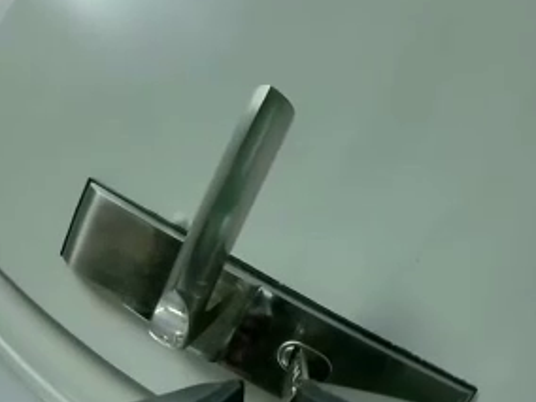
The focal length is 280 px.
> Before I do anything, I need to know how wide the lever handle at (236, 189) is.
2.0 centimetres.
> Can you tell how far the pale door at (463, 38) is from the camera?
16.0 centimetres.
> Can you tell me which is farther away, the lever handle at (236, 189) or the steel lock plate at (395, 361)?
The steel lock plate.
